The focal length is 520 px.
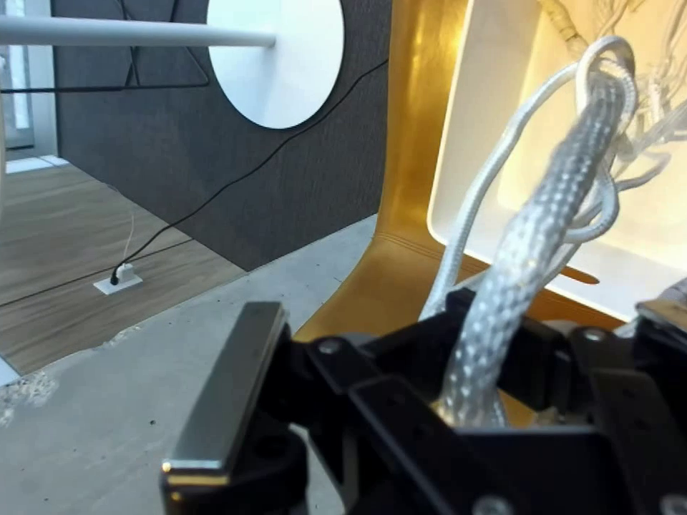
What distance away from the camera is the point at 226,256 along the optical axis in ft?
7.595

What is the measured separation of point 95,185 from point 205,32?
1.320 m

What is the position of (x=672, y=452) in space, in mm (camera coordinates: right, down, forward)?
(50, 30, 78)

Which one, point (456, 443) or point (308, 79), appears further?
point (308, 79)

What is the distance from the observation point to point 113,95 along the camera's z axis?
2484 mm

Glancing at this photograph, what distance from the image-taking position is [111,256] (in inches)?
84.76

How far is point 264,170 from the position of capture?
6.723 ft

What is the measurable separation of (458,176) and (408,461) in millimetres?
575

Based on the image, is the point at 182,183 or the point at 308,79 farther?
the point at 182,183

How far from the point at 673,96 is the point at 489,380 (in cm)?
58.0

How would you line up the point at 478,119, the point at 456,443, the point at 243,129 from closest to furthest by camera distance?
the point at 456,443 < the point at 478,119 < the point at 243,129

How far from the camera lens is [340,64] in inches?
67.41

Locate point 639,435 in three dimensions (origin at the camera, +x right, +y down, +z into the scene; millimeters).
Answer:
(48, 29, 82)

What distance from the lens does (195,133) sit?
2229 millimetres

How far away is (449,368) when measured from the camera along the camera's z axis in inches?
5.39

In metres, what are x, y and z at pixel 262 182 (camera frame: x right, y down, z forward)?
(-0.312, -0.295, 2.071)

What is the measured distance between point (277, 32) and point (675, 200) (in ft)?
5.116

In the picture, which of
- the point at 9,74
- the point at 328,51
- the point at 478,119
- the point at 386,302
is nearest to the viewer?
the point at 478,119

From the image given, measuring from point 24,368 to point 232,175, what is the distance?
99.7 cm

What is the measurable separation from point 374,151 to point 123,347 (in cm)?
112.2

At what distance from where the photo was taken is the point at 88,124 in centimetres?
266.8

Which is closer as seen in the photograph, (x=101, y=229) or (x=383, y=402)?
(x=383, y=402)

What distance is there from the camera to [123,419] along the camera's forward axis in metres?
0.695
